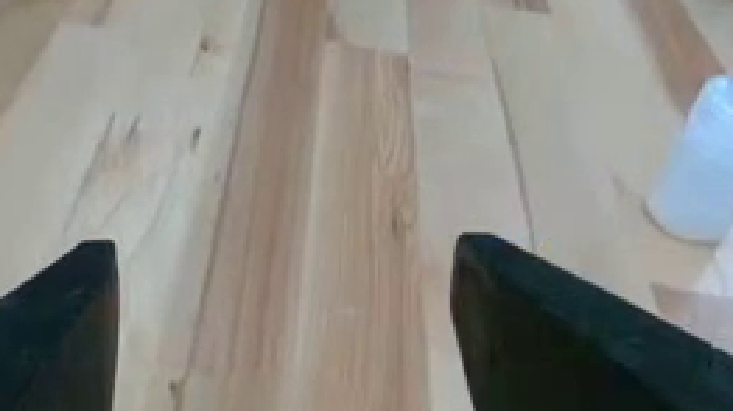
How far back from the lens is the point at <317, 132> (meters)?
Roughly 0.401 m.
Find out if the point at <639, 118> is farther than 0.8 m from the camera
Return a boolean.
False
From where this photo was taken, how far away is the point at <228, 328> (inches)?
Roughly 11.8 in.
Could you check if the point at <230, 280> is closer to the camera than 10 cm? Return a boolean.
False
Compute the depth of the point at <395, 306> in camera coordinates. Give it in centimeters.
Roughly 32.9 cm.
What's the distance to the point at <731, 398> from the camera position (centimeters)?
Roughly 7.3 cm.
